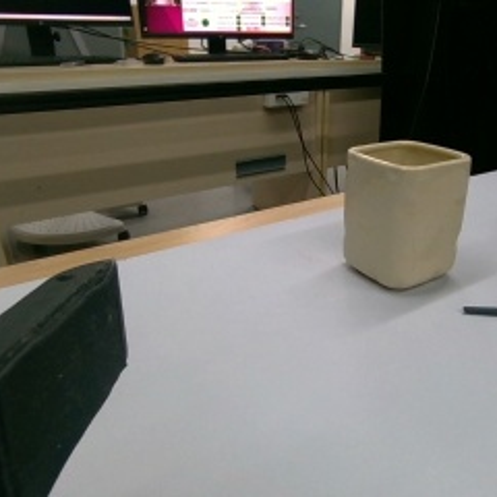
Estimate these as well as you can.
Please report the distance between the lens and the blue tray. No blue tray in view.
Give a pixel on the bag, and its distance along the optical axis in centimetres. Bag not found.
Point to the cup, then give the depth in centimetres. (406, 212), 34.1 centimetres
